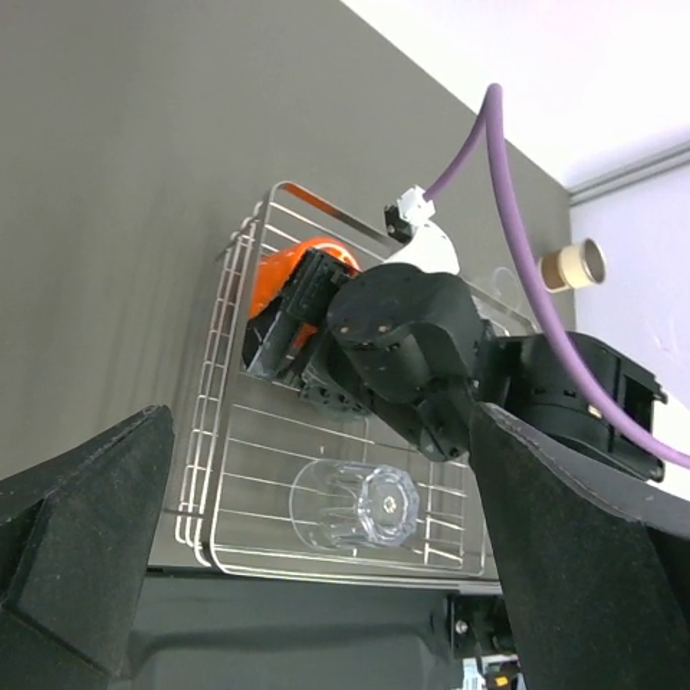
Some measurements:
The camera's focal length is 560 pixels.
(1) Along the approach direction, how far must the gripper still advance to reach the rack located at (256,434)?
Solution: approx. 19.2 cm
(2) On which side, left or right, of the fingers is the rack located at (256,434)?
Solution: left
